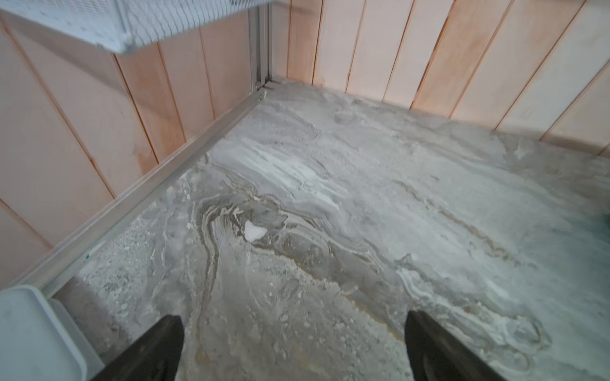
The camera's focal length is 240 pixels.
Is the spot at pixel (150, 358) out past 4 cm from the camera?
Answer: Yes.
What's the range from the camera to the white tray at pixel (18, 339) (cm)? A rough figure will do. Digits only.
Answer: 12
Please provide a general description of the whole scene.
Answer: A mostly empty grey surface with a swirling stone pattern meets two walls of vertical wood-look panels at a corner. Part of a white, textured object is visible at the upper left, and part of a pale object with a rounded corner is visible at the lower left. Two dark gripper fingers extend into view from the bottom edge.
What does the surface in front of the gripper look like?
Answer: It is a grey, marble-patterned surface with white and brownish veins.
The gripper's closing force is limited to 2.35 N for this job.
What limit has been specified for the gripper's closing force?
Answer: The gripper's closing force is limited to 2.35 N.
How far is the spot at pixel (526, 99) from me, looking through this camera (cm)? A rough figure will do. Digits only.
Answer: 35
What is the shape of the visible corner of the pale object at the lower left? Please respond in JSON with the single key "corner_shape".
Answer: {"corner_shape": "rounded"}
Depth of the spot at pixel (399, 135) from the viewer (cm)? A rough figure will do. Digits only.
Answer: 33
